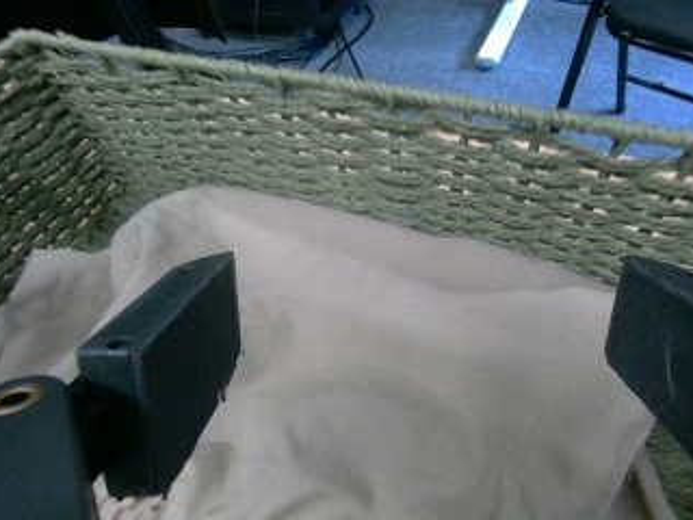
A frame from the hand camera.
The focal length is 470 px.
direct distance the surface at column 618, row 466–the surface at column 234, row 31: 173.6 cm
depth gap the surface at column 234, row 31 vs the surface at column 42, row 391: 153.3 cm
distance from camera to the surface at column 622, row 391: 15.1 cm
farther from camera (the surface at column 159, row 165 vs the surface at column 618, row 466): the surface at column 159, row 165
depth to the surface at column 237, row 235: 25.2 cm
